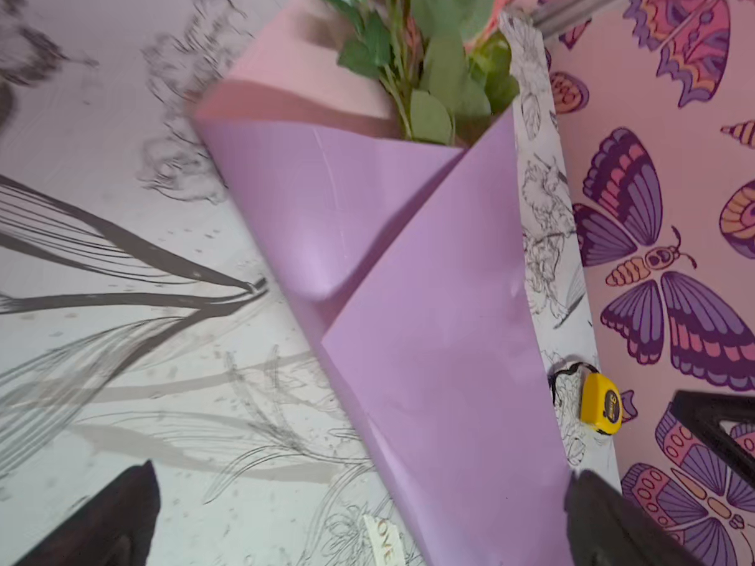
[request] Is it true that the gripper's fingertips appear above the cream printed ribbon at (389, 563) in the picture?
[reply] Yes.
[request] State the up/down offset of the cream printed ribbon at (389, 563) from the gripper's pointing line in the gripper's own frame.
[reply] About 22.1cm down.
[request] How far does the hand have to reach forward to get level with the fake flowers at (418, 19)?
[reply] The fake flowers at (418, 19): 29.2cm.
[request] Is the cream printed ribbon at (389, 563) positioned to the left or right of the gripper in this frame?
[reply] Right!
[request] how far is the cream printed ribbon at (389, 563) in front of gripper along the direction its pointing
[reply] Approx. 10.8cm.
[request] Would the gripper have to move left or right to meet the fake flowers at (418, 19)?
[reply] Right for the fake flowers at (418, 19).
